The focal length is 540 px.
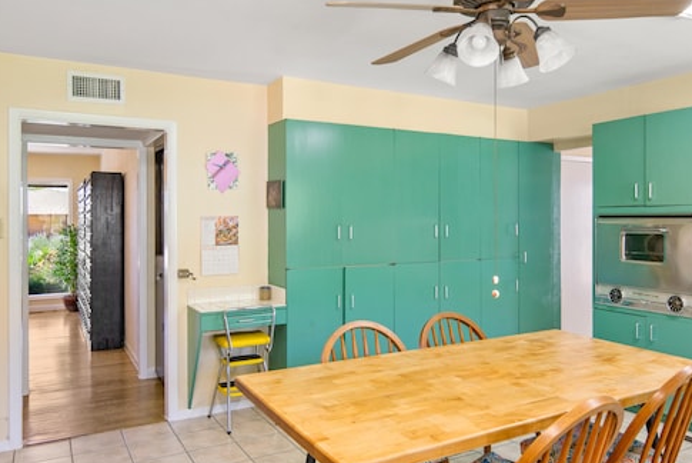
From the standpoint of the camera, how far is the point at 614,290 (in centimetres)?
396

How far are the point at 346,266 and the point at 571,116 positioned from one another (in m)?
2.42

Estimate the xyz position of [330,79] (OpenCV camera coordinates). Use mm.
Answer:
(-114, -1119, 4022)

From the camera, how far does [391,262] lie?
4255 mm

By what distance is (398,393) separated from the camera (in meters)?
1.95

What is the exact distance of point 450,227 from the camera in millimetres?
4533

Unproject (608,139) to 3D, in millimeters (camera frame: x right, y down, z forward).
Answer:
(1963, -687, 4038)

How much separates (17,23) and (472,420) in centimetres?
298

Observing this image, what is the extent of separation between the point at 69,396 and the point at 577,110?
4.84 metres

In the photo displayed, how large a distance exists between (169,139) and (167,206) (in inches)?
18.7

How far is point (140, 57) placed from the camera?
349 centimetres

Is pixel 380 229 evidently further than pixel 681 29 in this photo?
Yes

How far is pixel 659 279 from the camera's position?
3.67 metres

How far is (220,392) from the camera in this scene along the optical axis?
12.9 ft

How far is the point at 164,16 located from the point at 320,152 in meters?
1.49

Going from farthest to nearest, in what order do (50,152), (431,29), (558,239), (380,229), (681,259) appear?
1. (50,152)
2. (558,239)
3. (380,229)
4. (681,259)
5. (431,29)

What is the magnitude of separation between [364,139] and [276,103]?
0.71 metres

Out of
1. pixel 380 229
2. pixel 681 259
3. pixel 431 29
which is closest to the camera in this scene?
pixel 431 29

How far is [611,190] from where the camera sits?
13.2ft

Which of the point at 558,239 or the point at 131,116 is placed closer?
the point at 131,116

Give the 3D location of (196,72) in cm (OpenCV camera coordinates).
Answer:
(-104, -111, 382)

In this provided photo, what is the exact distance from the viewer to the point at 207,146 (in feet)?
13.1

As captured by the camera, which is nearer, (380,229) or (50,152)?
(380,229)
